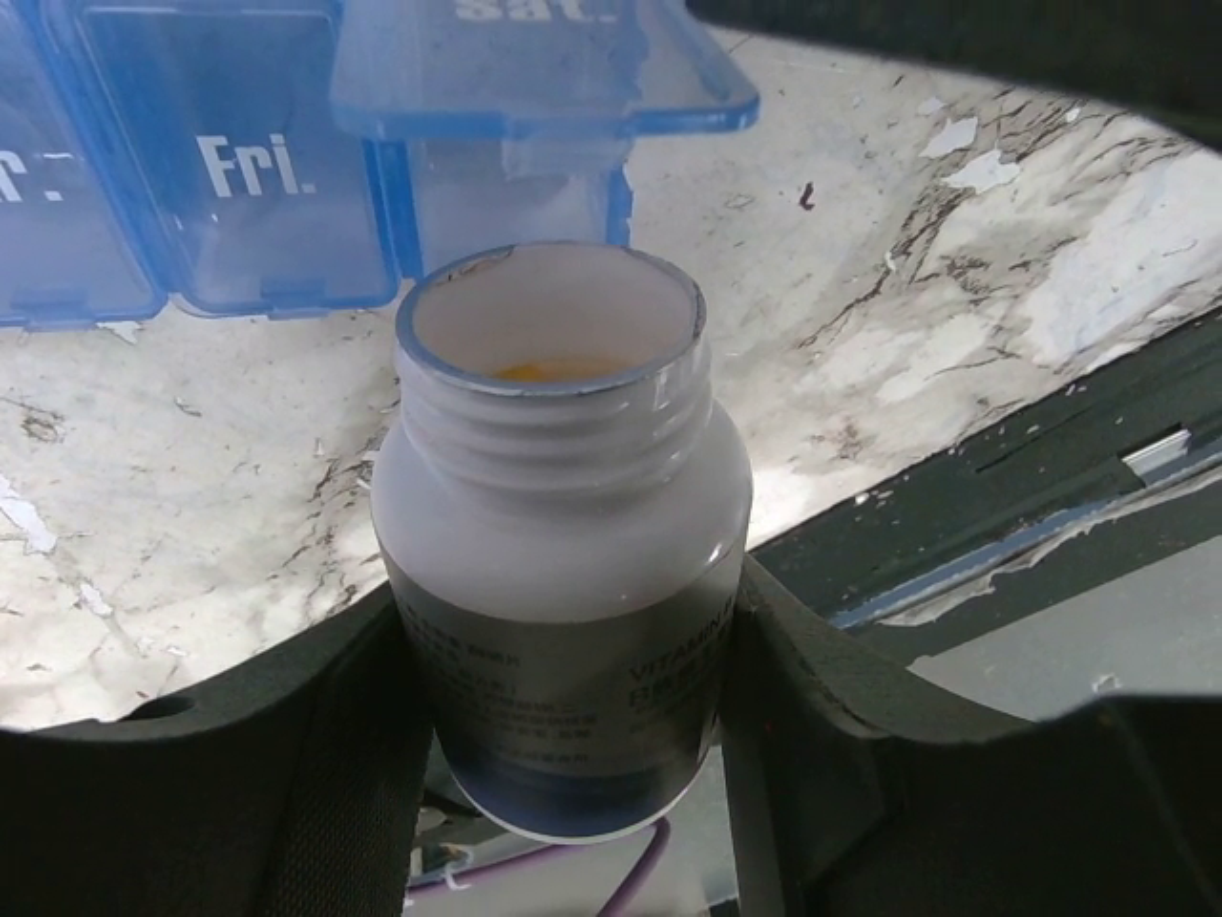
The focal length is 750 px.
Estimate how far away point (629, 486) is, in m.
0.082
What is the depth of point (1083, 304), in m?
0.156
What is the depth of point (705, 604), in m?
0.093
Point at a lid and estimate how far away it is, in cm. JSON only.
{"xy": [69, 268], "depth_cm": 8.7}
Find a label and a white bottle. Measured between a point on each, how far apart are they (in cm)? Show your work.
Label: at (575, 726), depth ≈ 9.7 cm
White bottle: at (562, 516), depth ≈ 8.1 cm
Difference across the image ≈ 2.8 cm
Depth difference = 9.7 − 8.1 = 1.6 cm
Total distance = √(difference across the image² + depth difference²) = √(2.8² + 1.6²) = 3.2 cm
